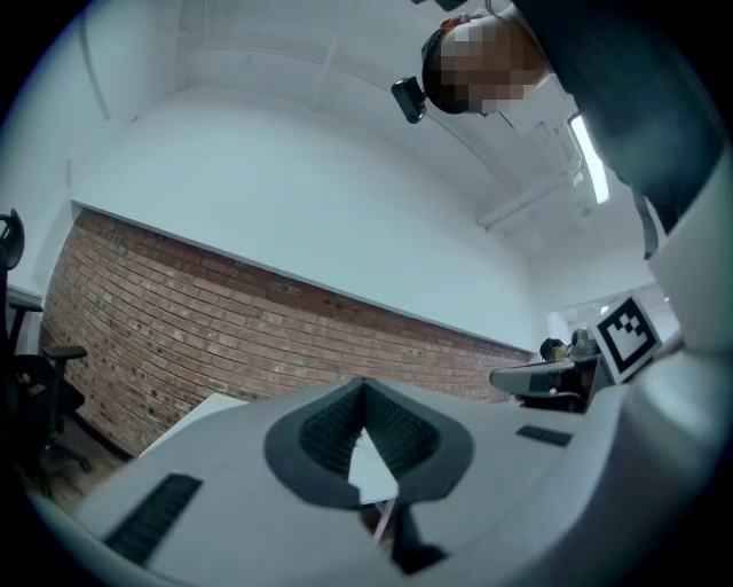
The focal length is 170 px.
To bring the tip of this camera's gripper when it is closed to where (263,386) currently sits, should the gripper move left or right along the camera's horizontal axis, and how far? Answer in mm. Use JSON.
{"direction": "left", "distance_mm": 524}

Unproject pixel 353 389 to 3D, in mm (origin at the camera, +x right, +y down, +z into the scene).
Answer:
(-7, 56, 94)

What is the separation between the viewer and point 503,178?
1.492 metres

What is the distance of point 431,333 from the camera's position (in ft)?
4.151

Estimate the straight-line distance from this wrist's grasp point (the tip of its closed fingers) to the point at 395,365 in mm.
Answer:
1078

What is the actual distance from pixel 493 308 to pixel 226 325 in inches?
83.53

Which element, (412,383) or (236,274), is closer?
(236,274)

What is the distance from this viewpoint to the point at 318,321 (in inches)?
37.32

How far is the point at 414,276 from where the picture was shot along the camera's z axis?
112.2 centimetres

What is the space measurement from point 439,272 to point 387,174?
0.917 metres

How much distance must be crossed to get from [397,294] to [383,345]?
346mm

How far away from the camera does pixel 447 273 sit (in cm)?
128.4

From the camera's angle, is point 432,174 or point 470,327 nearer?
point 470,327

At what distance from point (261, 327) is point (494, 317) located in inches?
76.10

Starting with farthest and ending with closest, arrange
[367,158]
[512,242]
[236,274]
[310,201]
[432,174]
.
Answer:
1. [512,242]
2. [432,174]
3. [367,158]
4. [310,201]
5. [236,274]

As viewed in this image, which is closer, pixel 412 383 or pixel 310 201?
pixel 310 201

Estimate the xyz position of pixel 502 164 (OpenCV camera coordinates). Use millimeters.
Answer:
(1538, -1458, 1352)

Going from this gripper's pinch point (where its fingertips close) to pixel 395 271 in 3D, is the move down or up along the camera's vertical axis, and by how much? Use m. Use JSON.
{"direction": "up", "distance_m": 0.200}

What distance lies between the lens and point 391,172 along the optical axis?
1300mm

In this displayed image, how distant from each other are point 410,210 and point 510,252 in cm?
196.1

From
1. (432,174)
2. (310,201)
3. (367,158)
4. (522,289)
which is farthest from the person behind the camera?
(522,289)

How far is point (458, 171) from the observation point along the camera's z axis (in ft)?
5.236

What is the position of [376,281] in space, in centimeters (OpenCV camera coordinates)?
(6.5, -7.5, 99.1)

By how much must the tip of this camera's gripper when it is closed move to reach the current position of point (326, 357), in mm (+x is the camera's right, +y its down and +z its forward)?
(-220, 298, 810)

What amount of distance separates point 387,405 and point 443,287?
4.234 ft

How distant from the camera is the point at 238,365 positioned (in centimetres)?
72.1

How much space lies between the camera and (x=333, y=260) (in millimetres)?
909
